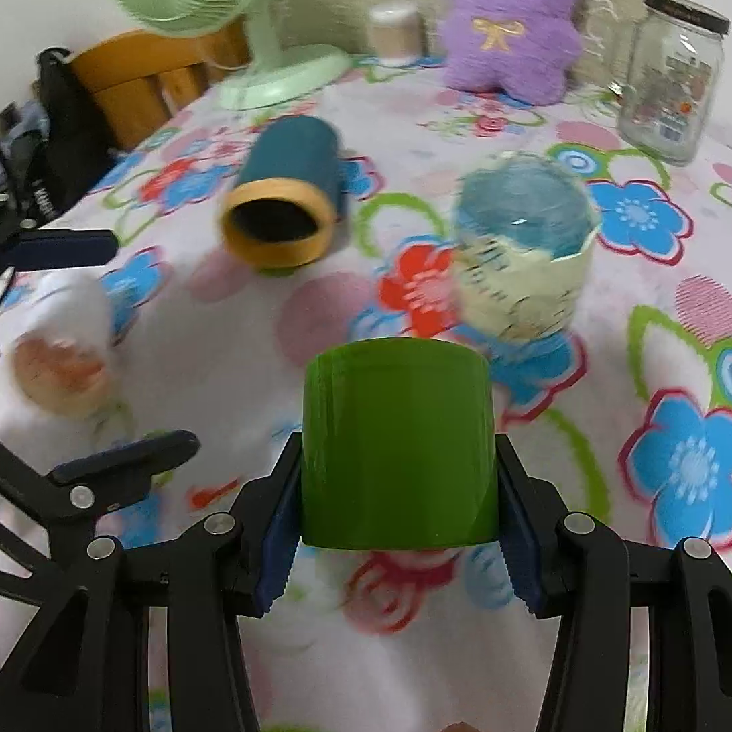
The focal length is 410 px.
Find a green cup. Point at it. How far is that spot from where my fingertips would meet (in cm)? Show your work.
Where the fingertips would meet: at (401, 453), depth ≈ 12.9 cm
Green cup: at (399, 470), depth ≈ 8.5 cm
Ahead = object depth − fingertip depth = 8.5 − 12.9 = -4.4 cm
Right of the fingertips ≈ -0.1 cm
Down from the fingertips ≈ -0.9 cm
Distance = √(ahead² + right² + down²) = √((-4.4)² + (-0.1)² + (-0.9)²) = 4.5 cm
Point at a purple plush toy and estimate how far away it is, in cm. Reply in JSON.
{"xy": [518, 1], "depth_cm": 25.5}
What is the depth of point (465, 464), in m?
0.088
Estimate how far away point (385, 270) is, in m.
0.229
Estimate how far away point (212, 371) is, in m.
0.206
